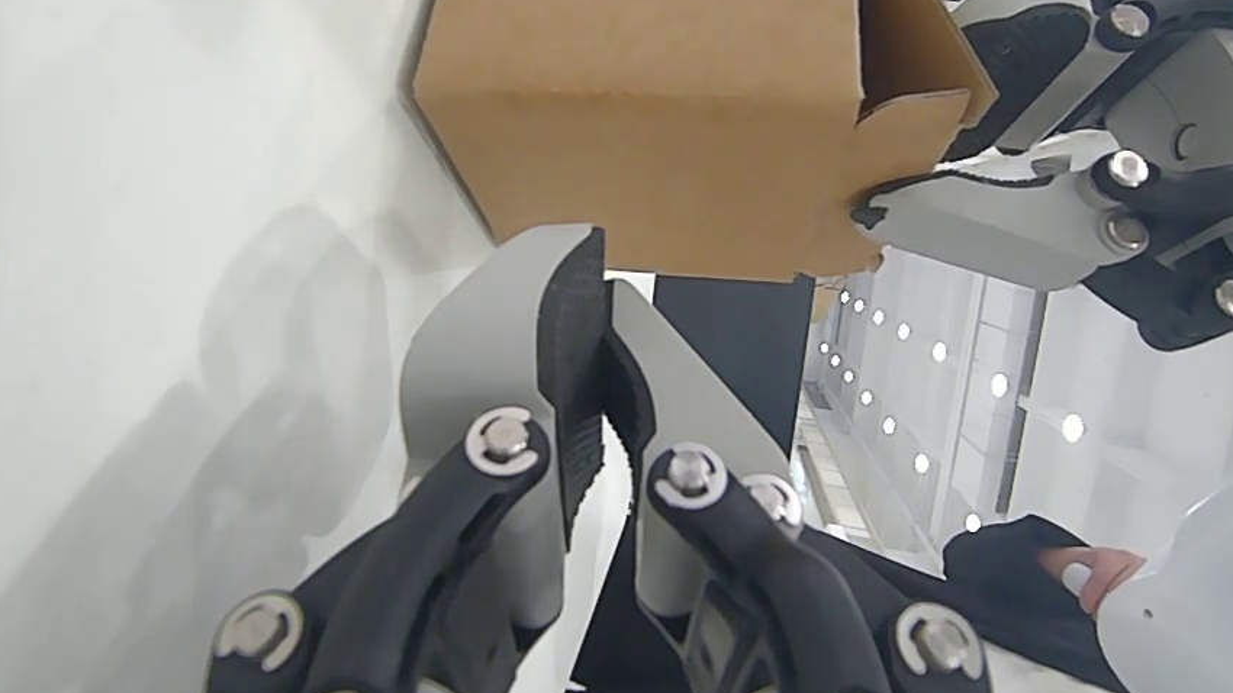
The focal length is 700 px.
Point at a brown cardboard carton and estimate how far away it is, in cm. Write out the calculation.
Position in the image: (686, 36)
Edge pixels: (421, 50), (957, 32)
Size in pixels = sqrt((957 - 421)^2 + (50 - 32)^2) = 536 px
Actual size ≈ 10.3 cm
Depth = focal length * actual size / size in pixels = 700 * 10.3 / 536 = 13.5 cm
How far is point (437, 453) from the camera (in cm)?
8.8
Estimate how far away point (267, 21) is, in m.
0.093
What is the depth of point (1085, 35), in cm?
15.1
